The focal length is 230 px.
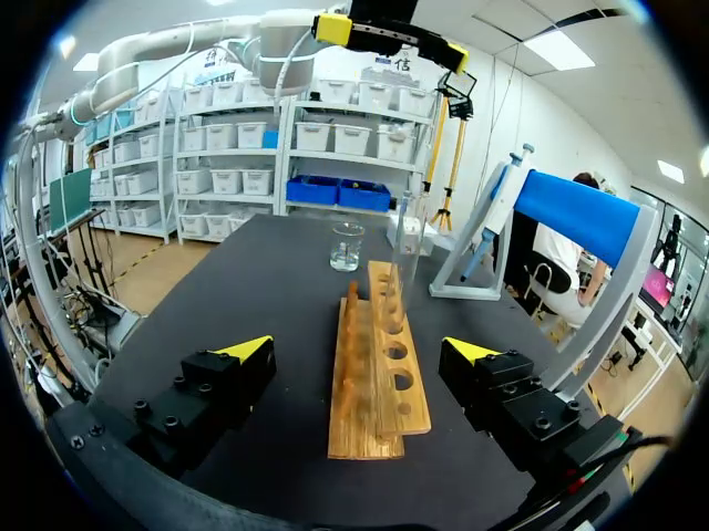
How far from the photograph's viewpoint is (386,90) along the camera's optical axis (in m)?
1.500

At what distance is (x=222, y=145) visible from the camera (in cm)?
163.1

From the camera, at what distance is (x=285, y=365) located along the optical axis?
0.801 ft

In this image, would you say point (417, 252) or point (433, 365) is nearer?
point (417, 252)

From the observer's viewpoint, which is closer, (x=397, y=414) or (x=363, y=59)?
(x=397, y=414)

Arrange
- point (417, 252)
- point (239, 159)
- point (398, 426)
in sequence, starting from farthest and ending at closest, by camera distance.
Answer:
point (239, 159), point (417, 252), point (398, 426)

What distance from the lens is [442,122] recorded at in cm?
152.1

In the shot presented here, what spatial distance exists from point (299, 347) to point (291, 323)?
0.048m

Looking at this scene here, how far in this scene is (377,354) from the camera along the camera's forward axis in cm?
17.7

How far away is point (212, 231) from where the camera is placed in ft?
6.306

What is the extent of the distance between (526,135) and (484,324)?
2.995m

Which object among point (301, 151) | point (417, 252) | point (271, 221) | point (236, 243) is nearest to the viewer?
point (417, 252)

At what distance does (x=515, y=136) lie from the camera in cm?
205.4

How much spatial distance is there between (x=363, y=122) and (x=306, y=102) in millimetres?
647

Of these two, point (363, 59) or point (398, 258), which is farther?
point (363, 59)

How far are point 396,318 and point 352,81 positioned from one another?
6.521ft

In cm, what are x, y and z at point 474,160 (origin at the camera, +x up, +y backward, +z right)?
(108.5, -219.9, 127.7)

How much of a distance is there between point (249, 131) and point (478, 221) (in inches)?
78.06

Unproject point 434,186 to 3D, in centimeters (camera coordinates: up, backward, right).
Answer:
(76.2, -228.6, 79.3)

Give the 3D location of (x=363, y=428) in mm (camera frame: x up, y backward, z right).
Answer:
(-156, -173, 4)

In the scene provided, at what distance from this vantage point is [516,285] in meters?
1.371

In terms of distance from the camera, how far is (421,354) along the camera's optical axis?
288 mm

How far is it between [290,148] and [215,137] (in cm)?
73.5
